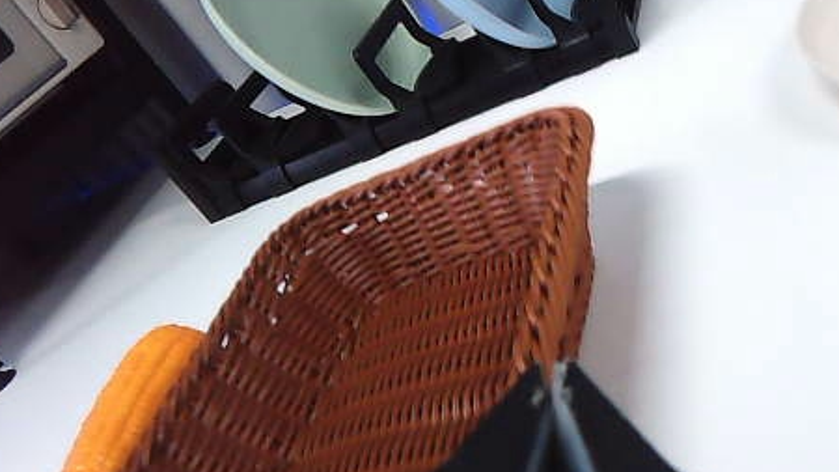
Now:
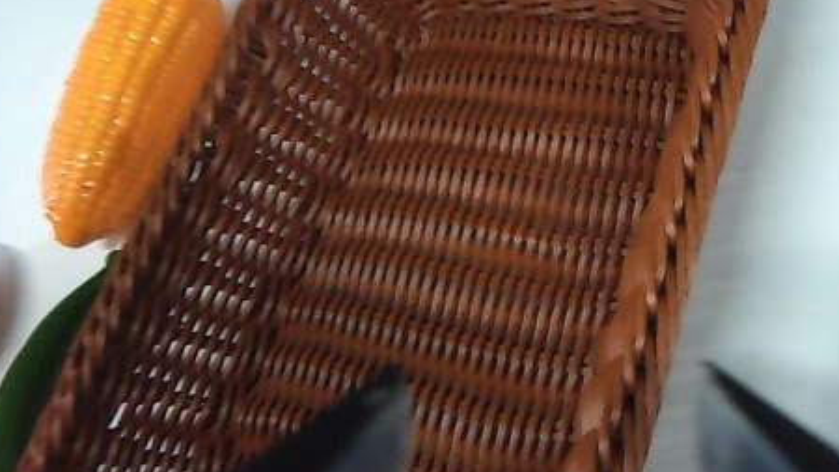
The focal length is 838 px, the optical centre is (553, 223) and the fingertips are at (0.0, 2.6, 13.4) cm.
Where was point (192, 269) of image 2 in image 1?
out of view
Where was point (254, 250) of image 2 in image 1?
out of view
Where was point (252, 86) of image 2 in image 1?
[231, 350]
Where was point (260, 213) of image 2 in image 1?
[236, 448]
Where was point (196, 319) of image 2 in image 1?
out of view
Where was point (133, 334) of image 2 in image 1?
out of view
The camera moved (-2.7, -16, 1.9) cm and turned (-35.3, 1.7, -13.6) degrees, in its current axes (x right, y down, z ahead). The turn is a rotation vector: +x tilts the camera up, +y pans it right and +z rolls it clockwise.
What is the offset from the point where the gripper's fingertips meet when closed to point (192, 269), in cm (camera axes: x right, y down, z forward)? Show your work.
Same point in image 1: out of view, so can't triangulate
Estimated depth ~ 30.5 cm
Right of the camera = (x - centre x) * depth / focal length = (192 - 553) * 30.5 / 838 = -13.1 cm
Down from the camera = (y - centre y) * depth / focal length = (269 - 223) * 30.5 / 838 = 1.7 cm
From the fingertips = (right, down, depth) - fingertips = (-13.1, 1.7, 30.5) - (0.0, 2.6, 13.4) = (-13.1, -0.9, 17.1) cm
Between the fingers? no
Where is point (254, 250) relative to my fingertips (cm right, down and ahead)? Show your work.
Same point in image 1: out of view, so can't triangulate
Estimated depth ~ 32.4 cm
Right of the camera = (x - centre x) * depth / focal length = (254 - 553) * 32.4 / 838 = -11.6 cm
Down from the camera = (y - centre y) * depth / focal length = (250 - 223) * 32.4 / 838 = 1.0 cm
From the fingertips = (right, down, depth) - fingertips = (-11.6, 1.0, 32.4) - (0.0, 2.6, 13.4) = (-11.6, -1.6, 19.0) cm
Between the fingers? no
